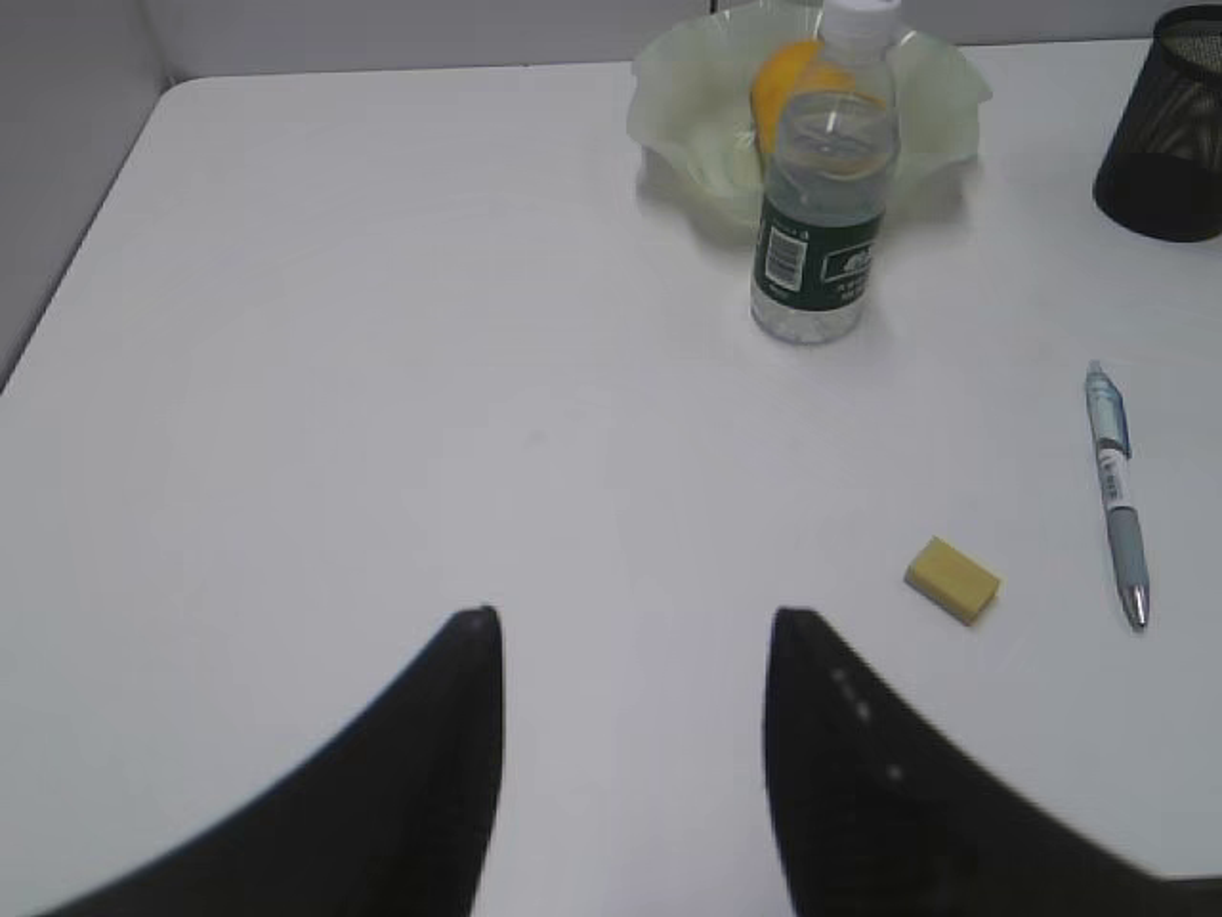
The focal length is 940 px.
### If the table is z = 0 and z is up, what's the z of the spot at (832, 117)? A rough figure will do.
Roughly 12cm

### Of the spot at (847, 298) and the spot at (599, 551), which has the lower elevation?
The spot at (599, 551)

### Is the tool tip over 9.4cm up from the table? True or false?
True

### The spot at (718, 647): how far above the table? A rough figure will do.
Roughly 0cm

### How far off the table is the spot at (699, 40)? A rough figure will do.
Roughly 5cm

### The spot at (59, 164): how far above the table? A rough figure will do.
Roughly 4cm

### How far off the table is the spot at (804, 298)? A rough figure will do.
Roughly 3cm

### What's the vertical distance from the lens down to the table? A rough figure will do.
Roughly 35cm

